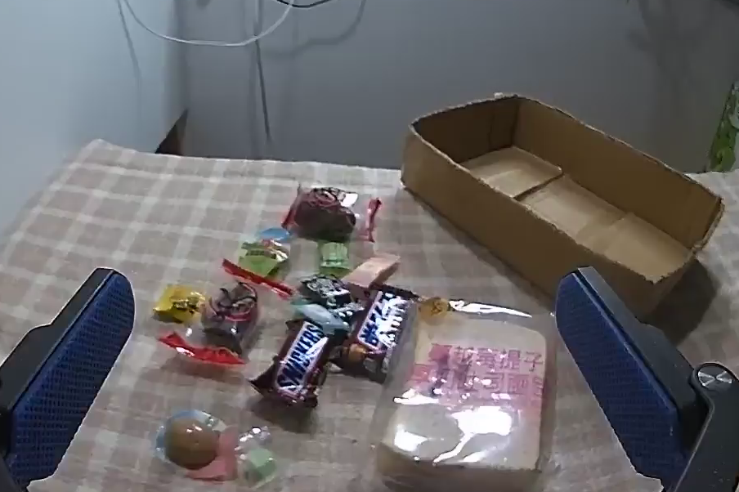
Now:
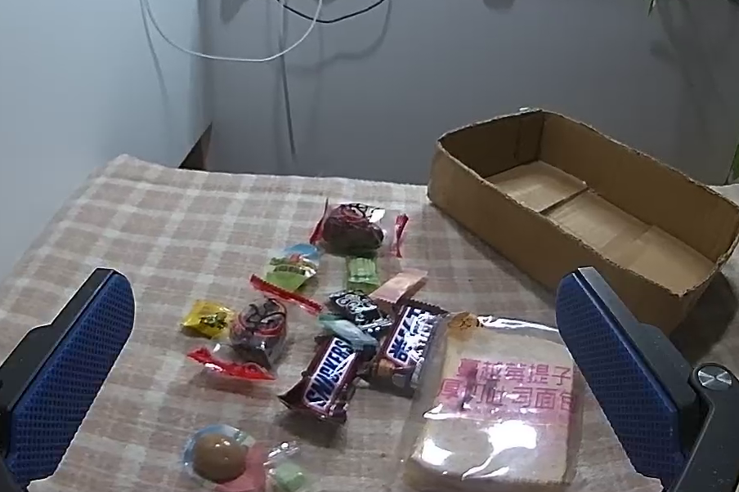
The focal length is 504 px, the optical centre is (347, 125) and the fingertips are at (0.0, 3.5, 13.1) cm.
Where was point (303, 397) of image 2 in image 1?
[274, 382]
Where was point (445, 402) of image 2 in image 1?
[415, 387]
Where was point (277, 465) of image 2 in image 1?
[248, 450]
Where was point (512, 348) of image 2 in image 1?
[485, 333]
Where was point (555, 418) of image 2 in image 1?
[528, 404]
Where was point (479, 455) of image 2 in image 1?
[450, 441]
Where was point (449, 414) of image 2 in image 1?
[420, 399]
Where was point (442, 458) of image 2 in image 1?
[414, 443]
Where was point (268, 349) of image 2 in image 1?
[239, 333]
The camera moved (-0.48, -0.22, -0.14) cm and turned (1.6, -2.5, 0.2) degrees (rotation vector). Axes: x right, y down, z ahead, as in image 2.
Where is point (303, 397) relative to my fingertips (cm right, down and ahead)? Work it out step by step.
Match in image 1: (274, 382)
Lens distortion: too large to triangulate
Depth by eye ≈ 24.8 cm
Right of the camera ≈ -2.4 cm
Down from the camera ≈ 15.0 cm
From the fingertips = (right, down, depth) − fingertips = (-2.4, 15.0, 24.8) − (0.0, 3.5, 13.1) = (-2.4, 11.5, 11.7) cm
Between the fingers? no
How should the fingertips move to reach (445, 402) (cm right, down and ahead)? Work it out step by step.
Match in image 1: (415, 387)
Lens distortion: too large to triangulate
Depth by eye ≈ 23.2 cm
Right of the camera ≈ 5.1 cm
Down from the camera ≈ 14.5 cm
From the fingertips = (right, down, depth) − fingertips = (5.1, 14.5, 23.2) − (0.0, 3.5, 13.1) = (5.1, 11.0, 10.1) cm
Between the fingers? no
